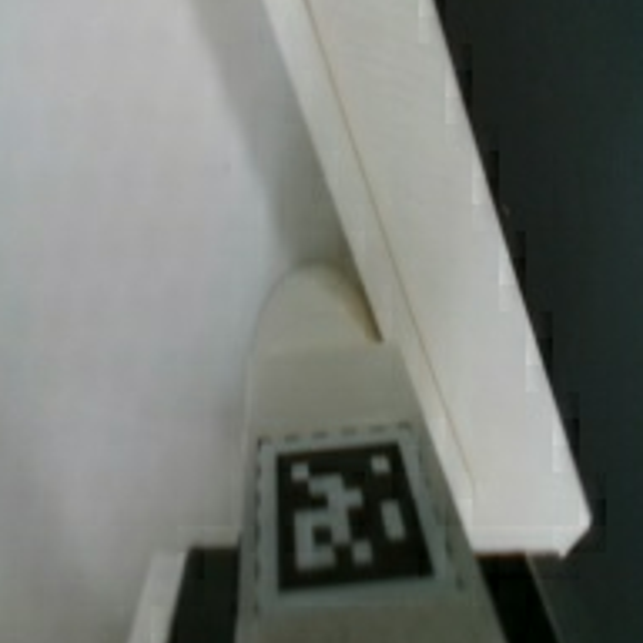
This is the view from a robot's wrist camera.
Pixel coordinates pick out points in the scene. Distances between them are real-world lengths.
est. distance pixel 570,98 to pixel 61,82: 5.0 in
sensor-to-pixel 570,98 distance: 5.3 in
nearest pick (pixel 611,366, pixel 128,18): Pixel 128,18
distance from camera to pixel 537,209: 5.5 in
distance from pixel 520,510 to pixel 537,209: 1.8 in
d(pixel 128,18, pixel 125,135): 0.6 in
